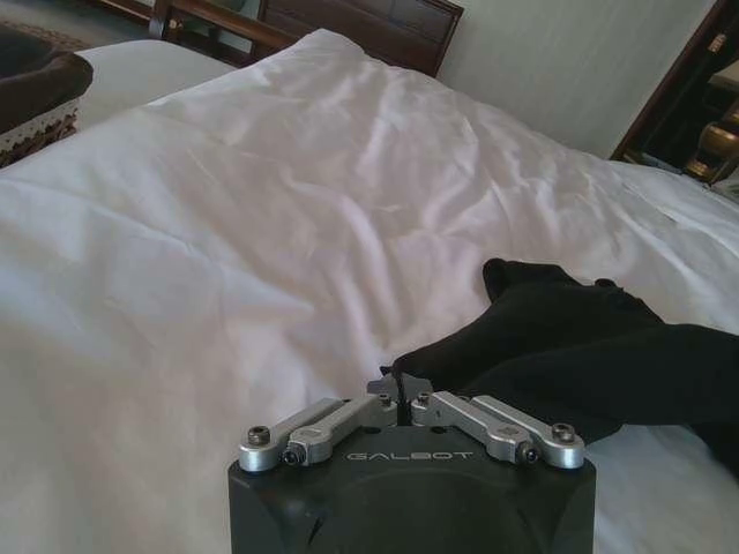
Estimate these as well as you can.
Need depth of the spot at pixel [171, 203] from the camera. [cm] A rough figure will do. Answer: 32 cm
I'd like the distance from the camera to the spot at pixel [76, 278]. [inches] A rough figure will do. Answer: 10 in
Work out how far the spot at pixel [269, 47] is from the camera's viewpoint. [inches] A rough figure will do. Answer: 58 in
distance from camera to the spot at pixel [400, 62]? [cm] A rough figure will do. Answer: 280 cm
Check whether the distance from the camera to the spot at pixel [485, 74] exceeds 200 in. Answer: no
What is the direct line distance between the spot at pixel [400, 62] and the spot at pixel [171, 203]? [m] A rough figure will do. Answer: 2.82 m
